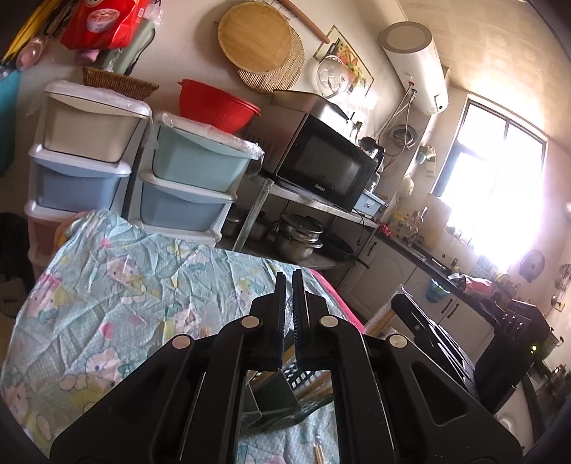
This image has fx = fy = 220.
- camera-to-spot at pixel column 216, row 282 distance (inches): 19
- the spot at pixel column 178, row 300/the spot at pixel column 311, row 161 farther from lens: spot at pixel column 311, row 161
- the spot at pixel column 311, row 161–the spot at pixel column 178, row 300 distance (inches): 25
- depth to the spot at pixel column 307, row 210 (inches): 61
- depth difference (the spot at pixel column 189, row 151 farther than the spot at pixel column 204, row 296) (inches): 4
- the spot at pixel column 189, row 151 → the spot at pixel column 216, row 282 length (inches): 13
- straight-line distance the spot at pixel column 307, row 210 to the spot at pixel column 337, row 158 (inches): 30
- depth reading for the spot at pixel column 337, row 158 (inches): 31
